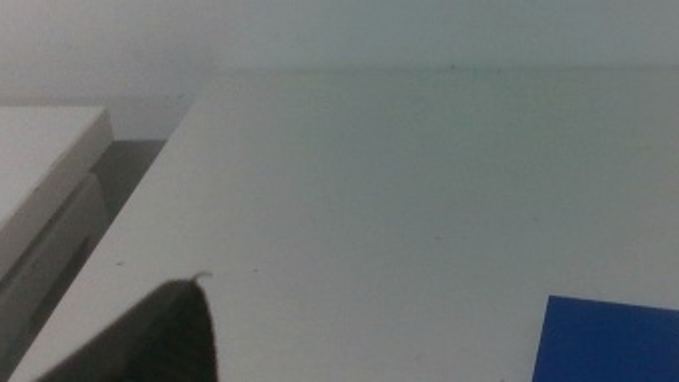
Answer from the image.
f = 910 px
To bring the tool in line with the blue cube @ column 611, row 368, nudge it right.
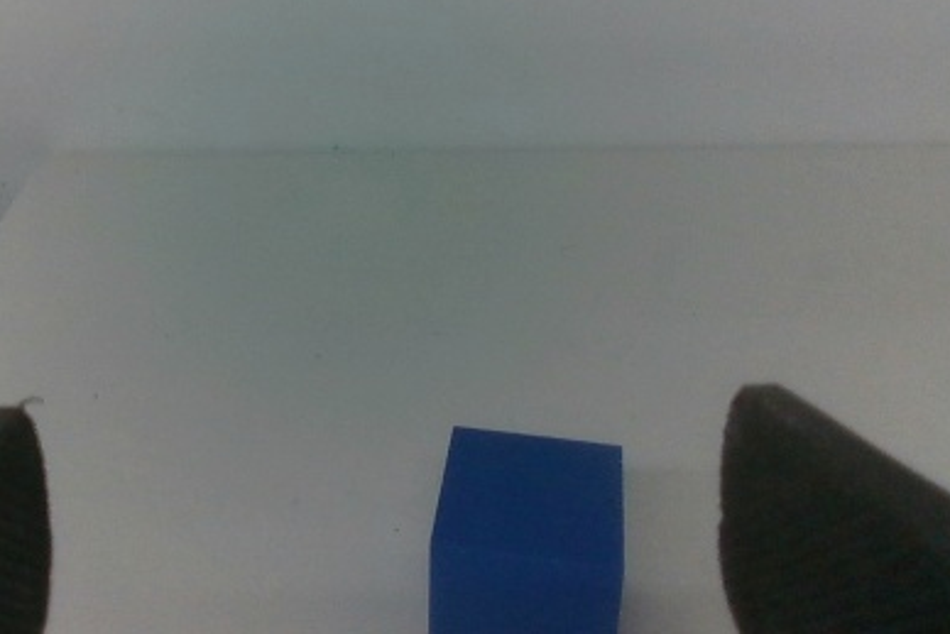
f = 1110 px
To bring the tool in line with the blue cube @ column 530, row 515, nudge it right.
